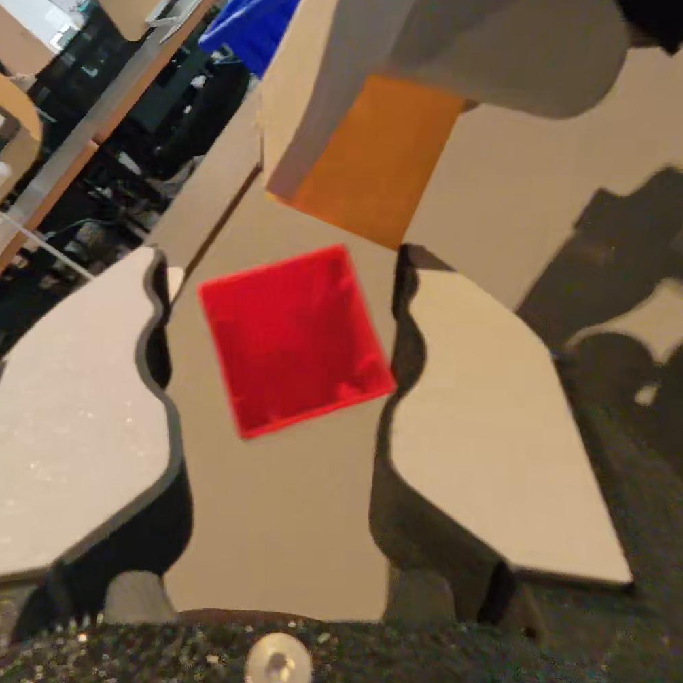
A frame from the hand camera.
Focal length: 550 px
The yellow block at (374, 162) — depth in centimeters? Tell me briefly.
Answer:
Estimated at 11.4cm.
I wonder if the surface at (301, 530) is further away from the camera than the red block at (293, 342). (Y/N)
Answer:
Y.
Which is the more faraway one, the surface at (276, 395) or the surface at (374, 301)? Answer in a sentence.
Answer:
That's the surface at (374, 301).
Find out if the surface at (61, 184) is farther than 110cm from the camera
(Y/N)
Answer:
Y.
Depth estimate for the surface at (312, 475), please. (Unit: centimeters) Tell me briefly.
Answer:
Roughly 23.9cm from the viewpoint.
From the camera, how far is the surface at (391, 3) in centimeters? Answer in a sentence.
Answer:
That's 8.7cm.
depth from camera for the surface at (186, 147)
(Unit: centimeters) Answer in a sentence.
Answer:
I'd say 209.9cm.
